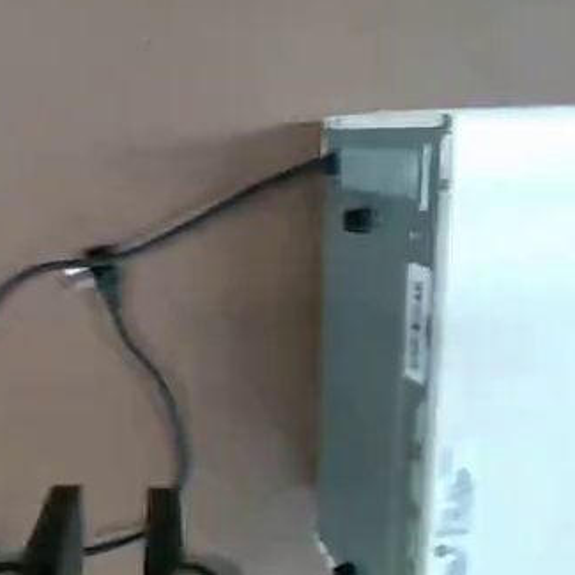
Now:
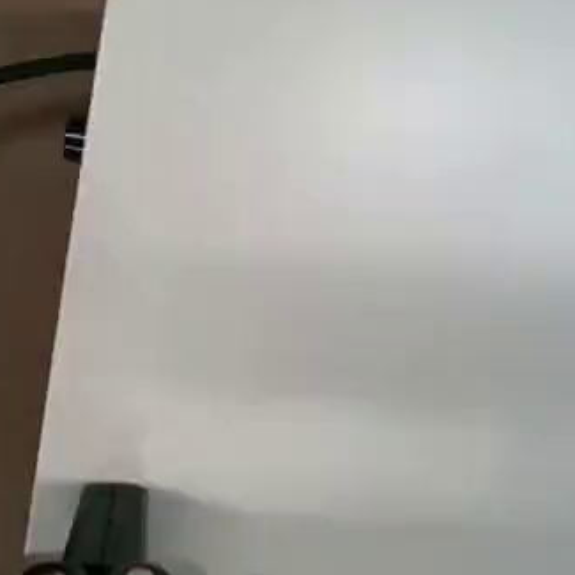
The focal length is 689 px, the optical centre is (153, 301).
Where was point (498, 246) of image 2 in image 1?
out of view
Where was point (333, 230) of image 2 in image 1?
[544, 260]
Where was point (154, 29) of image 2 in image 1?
[473, 202]
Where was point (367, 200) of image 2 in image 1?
[555, 246]
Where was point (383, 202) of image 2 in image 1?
[561, 245]
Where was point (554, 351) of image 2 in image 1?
out of view
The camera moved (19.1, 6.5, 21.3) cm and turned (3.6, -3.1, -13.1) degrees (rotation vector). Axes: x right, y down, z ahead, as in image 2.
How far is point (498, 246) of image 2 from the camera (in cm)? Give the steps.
Match in image 1: out of view, so can't triangulate
Depth by eye ≈ 14.4 cm
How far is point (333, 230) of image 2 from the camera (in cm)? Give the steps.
Match in image 1: (544, 260)
Lens distortion: small
With the camera's turn undone = (544, 260) rotated by (-3.6, 3.1, 13.1) degrees = (590, 400)
Disparity in x = 590 - 333 = 257 px
Pixels from centre = 590 - 153 = 437 px
Depth = (focal length * move right - pixels from centre * move ahead) / disparity = (689 * 19.1 - 437 * 21.3) / 257 = (13159.9 - 9308.1) / 257 = 3851.8 / 257 = 15.0 cm
